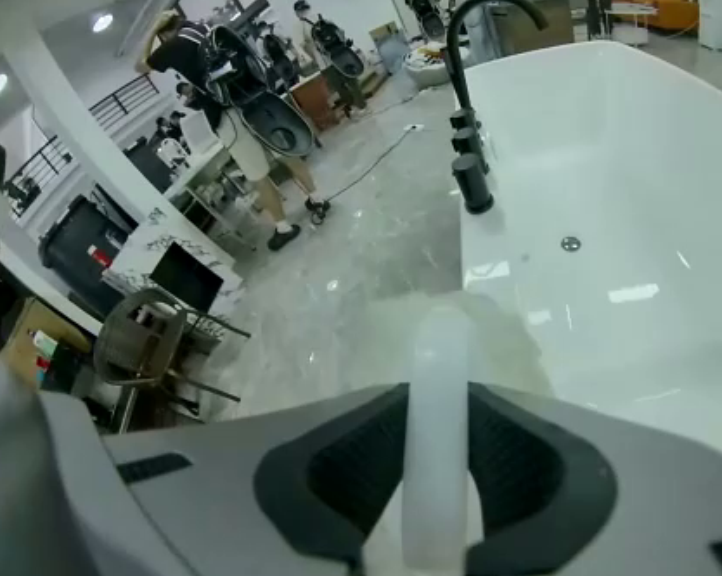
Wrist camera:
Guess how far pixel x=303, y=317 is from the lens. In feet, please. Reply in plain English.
Measured from the camera, pixel x=303, y=317 is 4.6 ft away.
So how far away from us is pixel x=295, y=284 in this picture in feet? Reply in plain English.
The photo places pixel x=295, y=284 at a depth of 5.2 ft.
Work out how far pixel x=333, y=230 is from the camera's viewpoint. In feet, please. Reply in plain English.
In this image, the depth of pixel x=333, y=230 is roughly 5.6 ft.
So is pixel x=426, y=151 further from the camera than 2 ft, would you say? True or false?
True.
